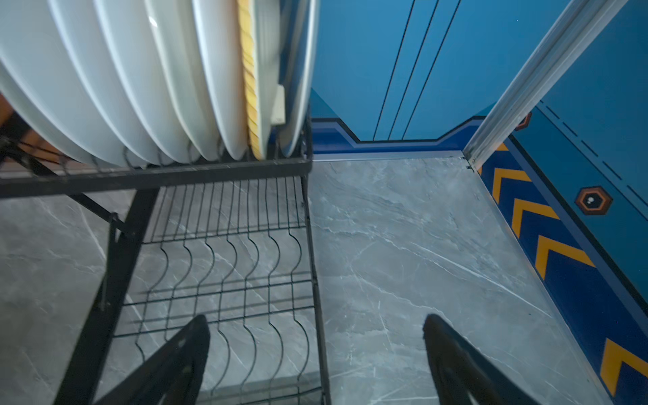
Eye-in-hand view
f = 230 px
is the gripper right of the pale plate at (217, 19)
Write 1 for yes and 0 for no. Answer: 1
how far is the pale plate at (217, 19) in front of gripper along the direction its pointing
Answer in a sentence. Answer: Measured along the approach axis, the fingertips are short of the pale plate at (217, 19) by 8.6 centimetres.
